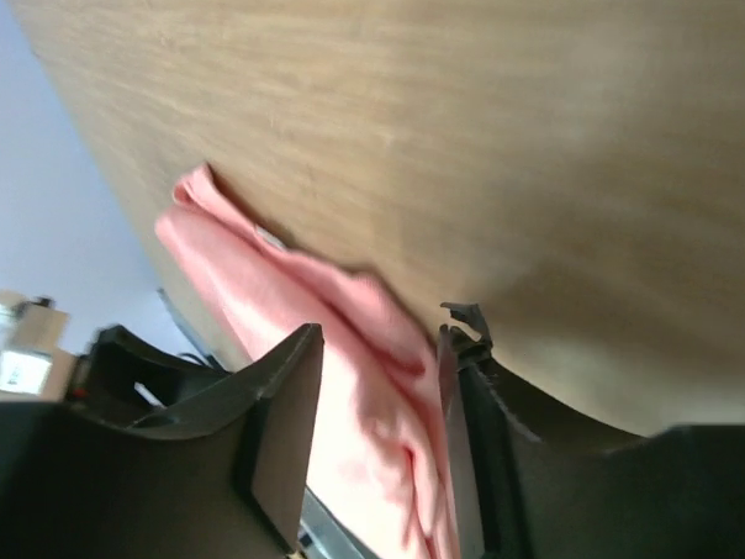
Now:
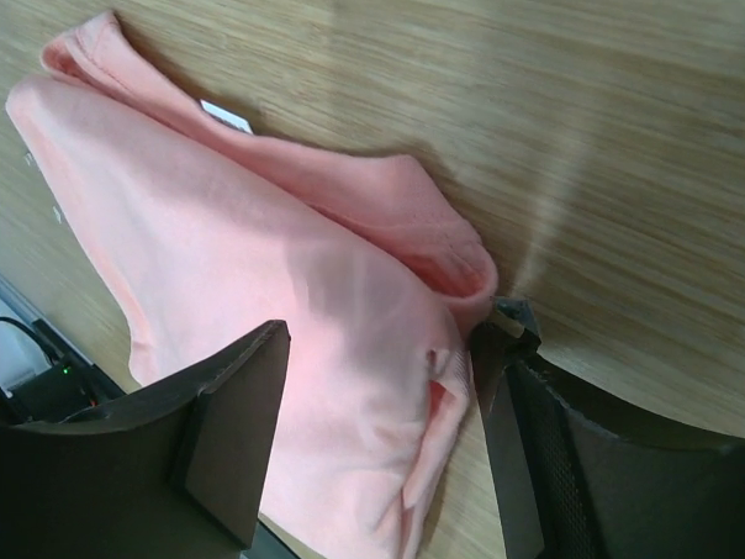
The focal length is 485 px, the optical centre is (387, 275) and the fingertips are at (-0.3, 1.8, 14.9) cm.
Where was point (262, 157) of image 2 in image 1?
[294, 264]
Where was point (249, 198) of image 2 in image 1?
[280, 302]
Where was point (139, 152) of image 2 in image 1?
[223, 266]
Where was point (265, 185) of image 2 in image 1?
[293, 290]
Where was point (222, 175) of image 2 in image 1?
[267, 284]
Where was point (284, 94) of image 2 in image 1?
[303, 222]
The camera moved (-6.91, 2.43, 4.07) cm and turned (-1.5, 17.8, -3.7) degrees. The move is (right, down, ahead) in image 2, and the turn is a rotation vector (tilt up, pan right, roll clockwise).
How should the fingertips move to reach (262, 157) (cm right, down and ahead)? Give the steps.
Match in image 1: (294, 264)
Lens distortion: small
Without the rotation = (294, 264) rotated by (1.5, -17.8, 3.7) degrees = (123, 237)
Disparity in x = 123 - 262 = -139 px
Pixels from centre = 123 - 387 = -264 px
Depth = (focal length · move right - pixels from centre · move ahead) / disparity = (485 · (-6.91) - (-264) · 4.07) / (-139) = (-3351.35 - (-1074.48)) / (-139) = -2276.87 / (-139) = 16.4 cm
Right of the camera = (x - centre x) · depth / focal length = (262 - 387) · 16.4 / 485 = -4.2 cm
Down from the camera = (y - centre y) · depth / focal length = (157 - 275) · 16.4 / 485 = -4.0 cm
From the fingertips = (right, down, depth) - fingertips = (-4.2, -4.0, 16.4) - (-0.3, 1.8, 14.9) = (-3.9, -5.8, 1.5) cm
Would the fingertips close on that exact spot? no
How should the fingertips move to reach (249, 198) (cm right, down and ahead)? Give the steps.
Match in image 1: (280, 302)
Lens distortion: small
Without the rotation = (280, 302) rotated by (1.5, -17.8, 3.7) degrees = (103, 279)
Disparity in x = 103 - 249 = -146 px
Pixels from centre = 103 - 387 = -284 px
Depth = (focal length · move right - pixels from centre · move ahead) / disparity = (485 · (-6.91) - (-284) · 4.07) / (-146) = (-3351.35 - (-1155.88)) / (-146) = -2195.47 / (-146) = 15.0 cm
Right of the camera = (x - centre x) · depth / focal length = (249 - 387) · 15.0 / 485 = -4.3 cm
Down from the camera = (y - centre y) · depth / focal length = (198 - 275) · 15.0 / 485 = -2.4 cm
From the fingertips = (right, down, depth) - fingertips = (-4.3, -2.4, 15.0) - (-0.3, 1.8, 14.9) = (-4.0, -4.2, 0.1) cm
Would the fingertips close on that exact spot? no
